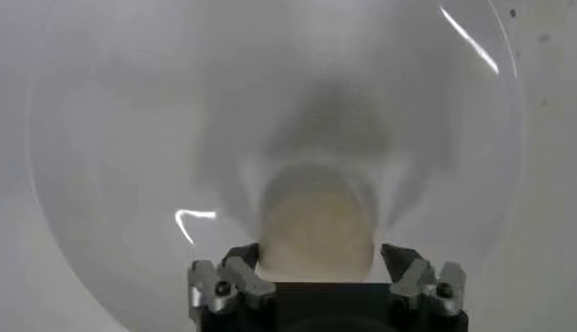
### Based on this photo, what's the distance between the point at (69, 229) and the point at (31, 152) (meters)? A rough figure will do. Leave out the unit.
0.05

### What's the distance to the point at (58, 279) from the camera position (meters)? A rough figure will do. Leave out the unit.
0.24

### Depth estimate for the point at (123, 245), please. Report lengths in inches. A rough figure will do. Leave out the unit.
9

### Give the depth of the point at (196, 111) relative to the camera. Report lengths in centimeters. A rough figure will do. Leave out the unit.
23

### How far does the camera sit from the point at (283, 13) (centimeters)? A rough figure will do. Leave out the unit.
22

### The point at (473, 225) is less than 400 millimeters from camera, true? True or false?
True.

